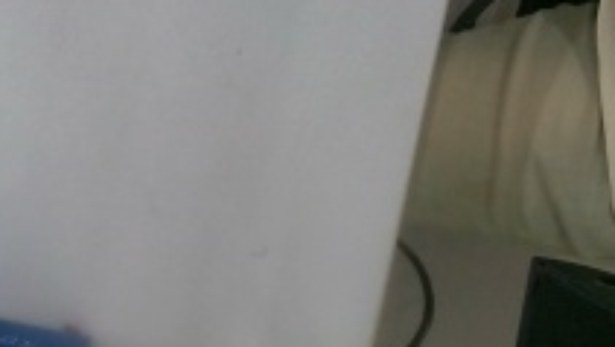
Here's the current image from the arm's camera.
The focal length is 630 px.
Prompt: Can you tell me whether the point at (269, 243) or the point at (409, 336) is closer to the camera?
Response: The point at (269, 243).

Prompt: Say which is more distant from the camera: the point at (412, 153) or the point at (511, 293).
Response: The point at (511, 293).

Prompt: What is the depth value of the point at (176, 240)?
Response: 306 mm.

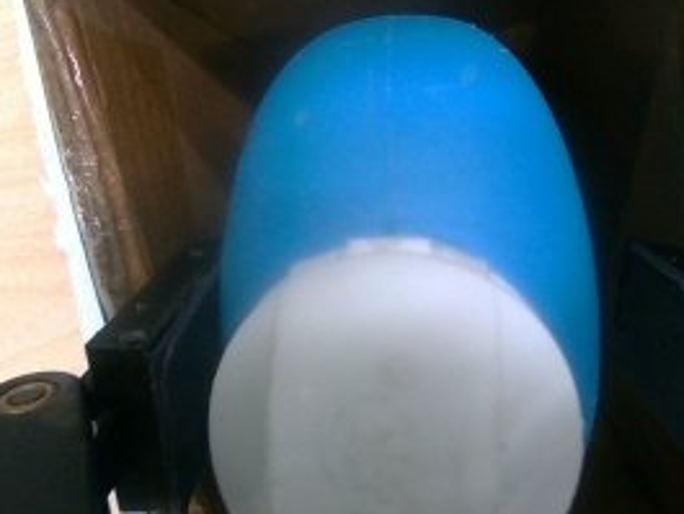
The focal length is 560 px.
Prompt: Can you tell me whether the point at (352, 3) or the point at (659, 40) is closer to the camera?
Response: The point at (659, 40).

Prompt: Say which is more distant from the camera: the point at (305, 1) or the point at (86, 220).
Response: The point at (305, 1).

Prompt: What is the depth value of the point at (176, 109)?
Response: 110 mm.

